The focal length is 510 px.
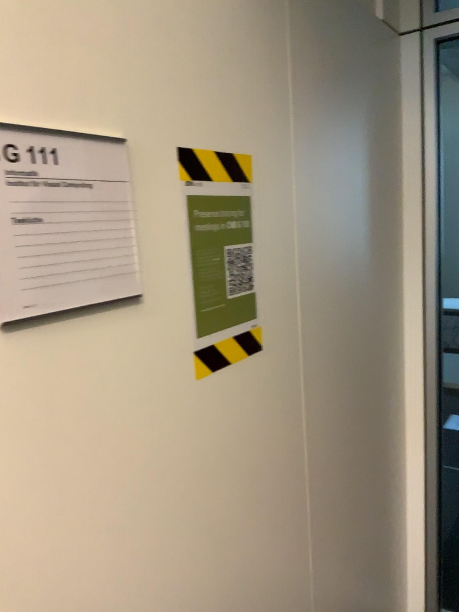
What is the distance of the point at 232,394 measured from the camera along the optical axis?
36.9 inches

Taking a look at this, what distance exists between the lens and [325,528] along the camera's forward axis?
4.23ft

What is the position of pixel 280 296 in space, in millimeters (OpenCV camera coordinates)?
(106, -6, 1065)

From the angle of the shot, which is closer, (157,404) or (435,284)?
(157,404)

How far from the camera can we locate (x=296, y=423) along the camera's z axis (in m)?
1.15

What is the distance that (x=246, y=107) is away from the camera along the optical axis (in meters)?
0.94

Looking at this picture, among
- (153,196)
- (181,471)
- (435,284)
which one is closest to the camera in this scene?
(153,196)

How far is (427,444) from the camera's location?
70.9 inches

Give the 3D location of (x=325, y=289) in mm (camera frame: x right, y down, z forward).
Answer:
(236, -24, 1253)

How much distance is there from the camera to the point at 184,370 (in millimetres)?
823

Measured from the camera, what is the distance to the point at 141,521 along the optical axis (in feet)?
2.46

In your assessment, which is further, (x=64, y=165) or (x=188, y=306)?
(x=188, y=306)

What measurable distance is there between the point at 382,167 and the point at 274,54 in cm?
67

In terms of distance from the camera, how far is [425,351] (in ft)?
5.79

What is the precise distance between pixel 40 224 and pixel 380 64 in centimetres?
131

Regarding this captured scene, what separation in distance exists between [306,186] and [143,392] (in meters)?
0.63

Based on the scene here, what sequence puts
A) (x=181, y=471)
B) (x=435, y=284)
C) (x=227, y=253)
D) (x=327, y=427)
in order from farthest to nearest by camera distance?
(x=435, y=284), (x=327, y=427), (x=227, y=253), (x=181, y=471)

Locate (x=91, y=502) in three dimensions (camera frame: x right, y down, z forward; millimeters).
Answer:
(-180, 265, 672)

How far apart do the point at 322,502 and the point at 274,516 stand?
0.24 meters

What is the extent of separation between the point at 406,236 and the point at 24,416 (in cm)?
142

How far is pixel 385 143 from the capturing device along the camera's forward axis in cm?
158

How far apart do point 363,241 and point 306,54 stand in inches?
21.2

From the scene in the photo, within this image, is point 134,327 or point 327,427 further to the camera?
point 327,427
